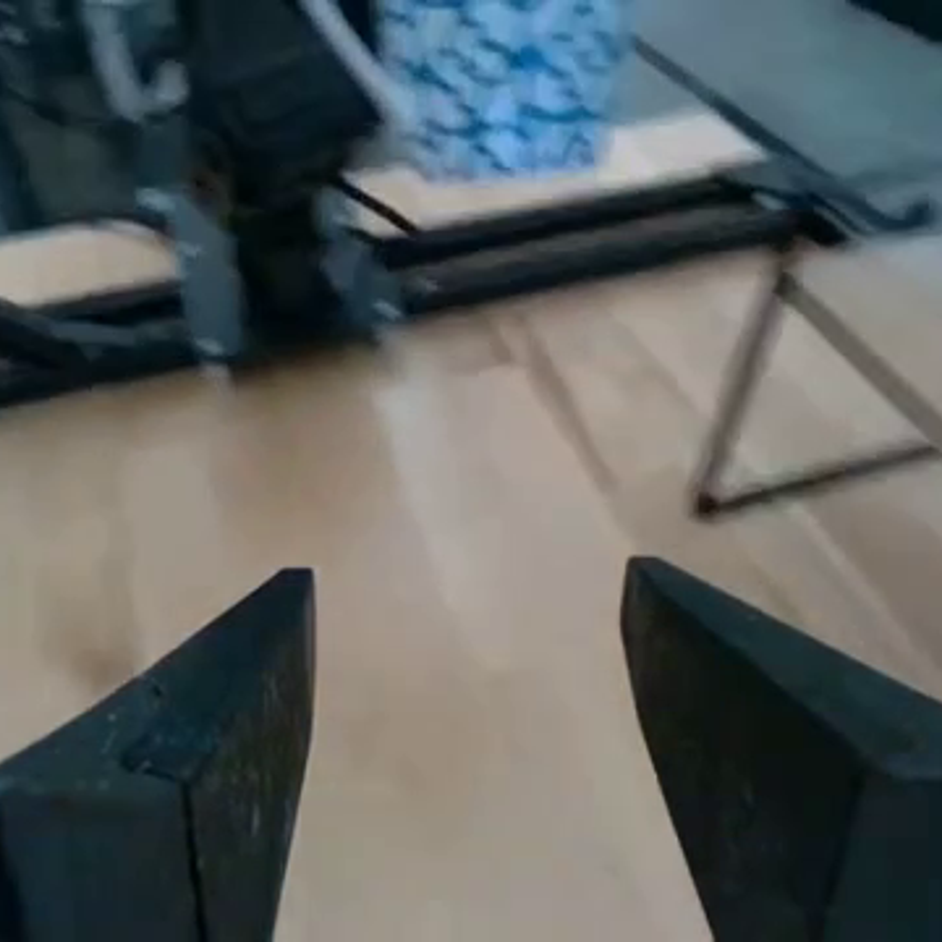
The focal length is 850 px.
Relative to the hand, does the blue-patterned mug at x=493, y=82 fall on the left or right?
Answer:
right
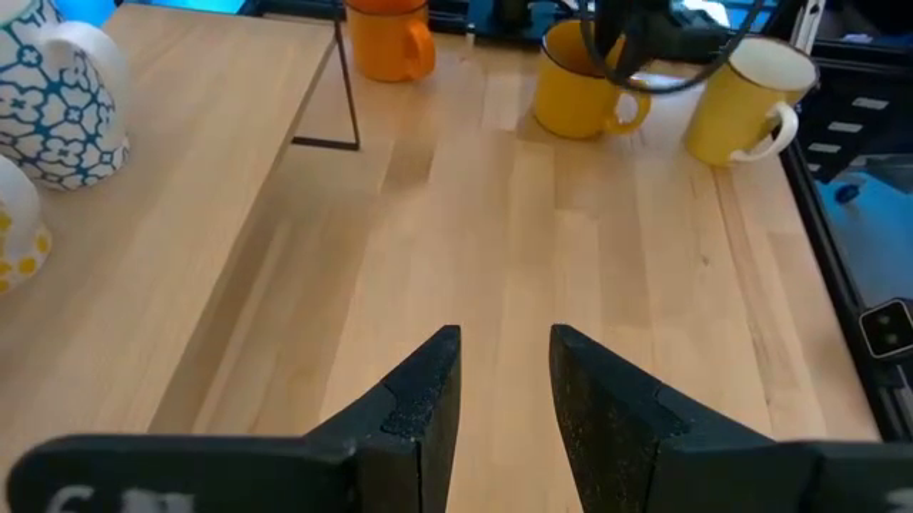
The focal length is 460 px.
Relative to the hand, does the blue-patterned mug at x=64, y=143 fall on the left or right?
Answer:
left
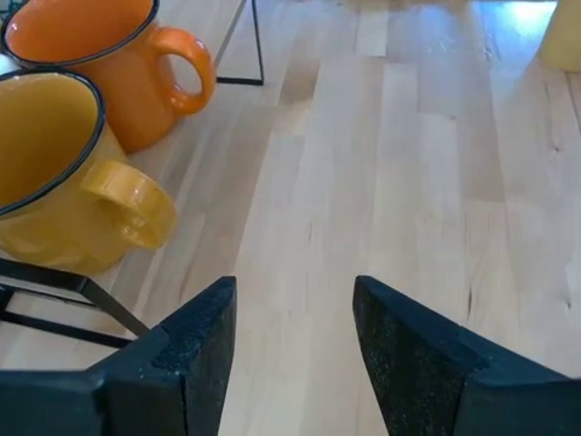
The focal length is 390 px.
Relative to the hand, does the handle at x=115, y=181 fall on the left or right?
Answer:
left
